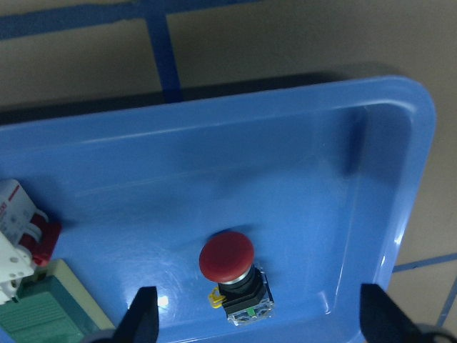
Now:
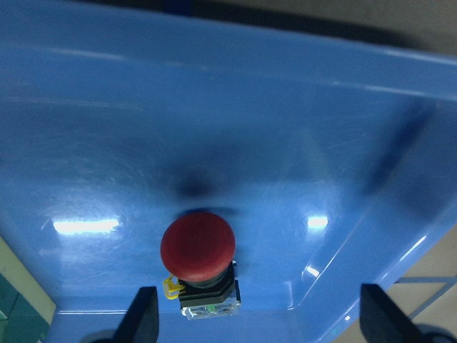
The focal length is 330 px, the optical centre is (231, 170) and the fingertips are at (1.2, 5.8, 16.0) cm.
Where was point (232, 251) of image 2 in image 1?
[252, 254]
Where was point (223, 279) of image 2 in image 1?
[253, 282]
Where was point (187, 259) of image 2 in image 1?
[218, 266]
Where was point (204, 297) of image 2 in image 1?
[242, 301]
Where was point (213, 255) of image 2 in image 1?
[238, 259]
